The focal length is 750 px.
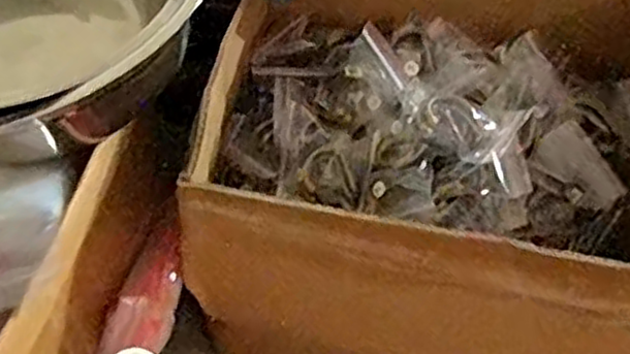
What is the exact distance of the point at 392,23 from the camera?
57.0 centimetres

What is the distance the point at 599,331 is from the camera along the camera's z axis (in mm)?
428

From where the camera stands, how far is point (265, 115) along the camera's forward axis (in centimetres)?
55.4

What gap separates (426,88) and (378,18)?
0.08m

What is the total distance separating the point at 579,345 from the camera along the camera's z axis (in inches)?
17.34

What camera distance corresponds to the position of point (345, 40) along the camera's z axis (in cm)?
55.6

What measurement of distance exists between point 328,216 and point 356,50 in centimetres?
17.5

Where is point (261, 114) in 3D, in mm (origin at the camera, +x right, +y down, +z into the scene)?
(-40, -48, 555)

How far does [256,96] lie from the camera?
561 mm

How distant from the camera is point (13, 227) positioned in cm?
41.9

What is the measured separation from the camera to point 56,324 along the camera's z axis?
16.71 inches

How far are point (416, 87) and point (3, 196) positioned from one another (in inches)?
10.97

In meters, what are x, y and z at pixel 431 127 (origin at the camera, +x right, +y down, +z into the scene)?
(0.078, -0.034, 0.500)

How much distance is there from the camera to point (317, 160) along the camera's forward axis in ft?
1.74

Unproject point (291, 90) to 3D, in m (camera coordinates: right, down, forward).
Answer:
(-0.017, -0.066, 0.553)

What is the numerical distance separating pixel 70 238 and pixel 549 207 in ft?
0.99
